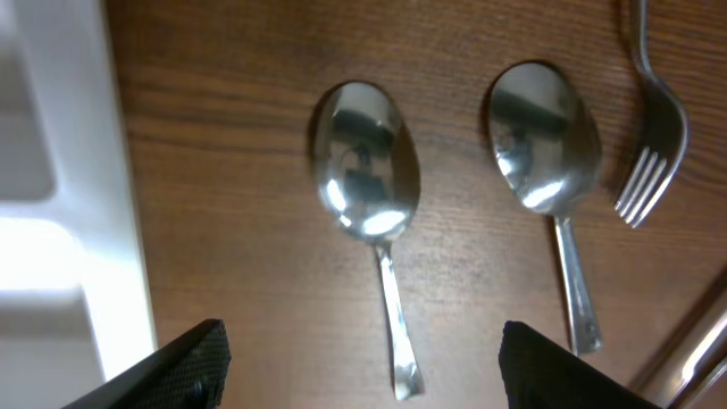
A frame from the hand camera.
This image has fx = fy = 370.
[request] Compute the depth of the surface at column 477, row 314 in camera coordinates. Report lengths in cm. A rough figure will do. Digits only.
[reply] 21
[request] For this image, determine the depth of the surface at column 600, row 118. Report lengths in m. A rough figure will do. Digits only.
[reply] 0.16
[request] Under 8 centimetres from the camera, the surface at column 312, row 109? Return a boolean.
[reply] False
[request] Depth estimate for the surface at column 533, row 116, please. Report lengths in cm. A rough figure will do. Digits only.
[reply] 16
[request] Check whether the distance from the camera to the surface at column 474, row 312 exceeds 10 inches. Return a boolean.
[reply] False
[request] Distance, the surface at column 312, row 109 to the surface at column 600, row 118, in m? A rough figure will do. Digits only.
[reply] 0.13
